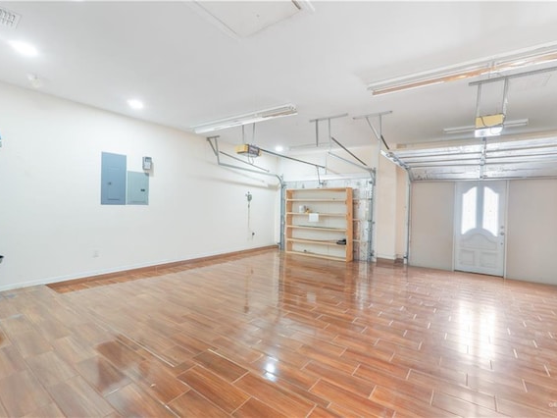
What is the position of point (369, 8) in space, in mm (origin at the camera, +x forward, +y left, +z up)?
(2024, -721, 1584)

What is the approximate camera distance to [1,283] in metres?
3.85

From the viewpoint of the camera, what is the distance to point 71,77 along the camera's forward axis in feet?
11.6

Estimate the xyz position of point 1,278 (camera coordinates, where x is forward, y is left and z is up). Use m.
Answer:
(3.84, 3.85, -0.97)

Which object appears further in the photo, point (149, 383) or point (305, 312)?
point (305, 312)

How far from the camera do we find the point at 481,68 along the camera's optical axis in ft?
8.14

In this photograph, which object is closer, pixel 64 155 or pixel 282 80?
pixel 282 80

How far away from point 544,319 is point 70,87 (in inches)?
281

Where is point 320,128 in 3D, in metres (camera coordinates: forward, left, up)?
(5.21, -0.85, 1.63)

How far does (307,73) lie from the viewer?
10.1 ft

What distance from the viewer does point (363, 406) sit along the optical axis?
1734 millimetres

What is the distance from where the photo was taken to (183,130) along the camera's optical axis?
596cm

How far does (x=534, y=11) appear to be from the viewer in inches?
76.1

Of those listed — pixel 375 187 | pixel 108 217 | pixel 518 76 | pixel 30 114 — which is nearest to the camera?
pixel 518 76

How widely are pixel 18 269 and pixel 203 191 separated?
11.1 feet

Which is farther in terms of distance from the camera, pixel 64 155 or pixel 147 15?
pixel 64 155

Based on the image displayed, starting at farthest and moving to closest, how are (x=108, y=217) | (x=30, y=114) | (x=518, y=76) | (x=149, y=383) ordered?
1. (x=108, y=217)
2. (x=30, y=114)
3. (x=518, y=76)
4. (x=149, y=383)

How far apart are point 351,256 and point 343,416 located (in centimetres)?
530

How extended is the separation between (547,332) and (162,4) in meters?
5.06

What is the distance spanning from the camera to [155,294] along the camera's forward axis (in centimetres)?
397

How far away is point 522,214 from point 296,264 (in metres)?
4.91

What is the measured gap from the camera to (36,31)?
2.62m

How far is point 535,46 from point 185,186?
5919mm
